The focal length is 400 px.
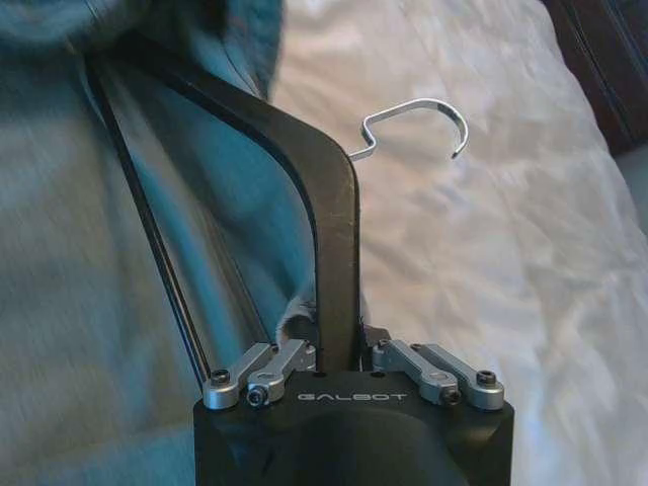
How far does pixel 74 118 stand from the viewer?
0.282 metres

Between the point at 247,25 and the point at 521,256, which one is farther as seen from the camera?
the point at 521,256

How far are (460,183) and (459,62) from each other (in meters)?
0.284

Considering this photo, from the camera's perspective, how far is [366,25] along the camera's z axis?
0.539 m

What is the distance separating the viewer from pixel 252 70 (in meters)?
0.315

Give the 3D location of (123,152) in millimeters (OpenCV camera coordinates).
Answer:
(-141, -67, 283)

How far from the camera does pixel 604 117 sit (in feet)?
7.845

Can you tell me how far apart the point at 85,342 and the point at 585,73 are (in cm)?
302.6

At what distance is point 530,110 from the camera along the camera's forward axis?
85.1cm

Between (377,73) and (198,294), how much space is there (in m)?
0.398

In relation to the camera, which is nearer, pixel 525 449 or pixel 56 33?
pixel 56 33

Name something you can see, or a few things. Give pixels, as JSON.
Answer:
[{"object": "black hanger", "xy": [304, 172]}, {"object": "wire hook", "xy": [432, 104]}]

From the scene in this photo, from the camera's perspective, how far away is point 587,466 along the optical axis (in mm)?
514

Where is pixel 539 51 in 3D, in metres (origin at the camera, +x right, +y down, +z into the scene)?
(0.608, -0.540, 1.084)

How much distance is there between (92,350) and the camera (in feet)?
0.830

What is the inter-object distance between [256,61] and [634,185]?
326.9cm

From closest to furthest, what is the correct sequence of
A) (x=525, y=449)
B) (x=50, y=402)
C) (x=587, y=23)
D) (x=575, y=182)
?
(x=50, y=402), (x=525, y=449), (x=575, y=182), (x=587, y=23)

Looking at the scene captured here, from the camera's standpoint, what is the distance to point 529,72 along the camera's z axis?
0.966 metres
